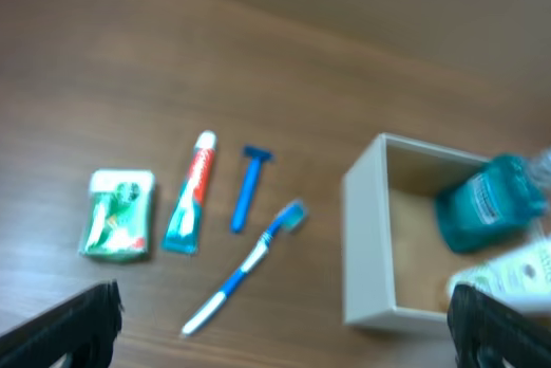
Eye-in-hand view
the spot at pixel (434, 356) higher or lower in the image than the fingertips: lower
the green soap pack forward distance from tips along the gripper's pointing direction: 198 millimeters
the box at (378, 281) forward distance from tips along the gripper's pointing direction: 168 millimeters
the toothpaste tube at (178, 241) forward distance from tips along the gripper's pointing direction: 222 millimeters
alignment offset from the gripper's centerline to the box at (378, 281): right 83 millimeters and down 150 millimeters
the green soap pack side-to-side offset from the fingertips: left 165 millimeters
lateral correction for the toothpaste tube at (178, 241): left
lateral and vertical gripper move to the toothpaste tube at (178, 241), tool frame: left 114 millimeters and down 145 millimeters
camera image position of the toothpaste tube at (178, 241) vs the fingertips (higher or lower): higher
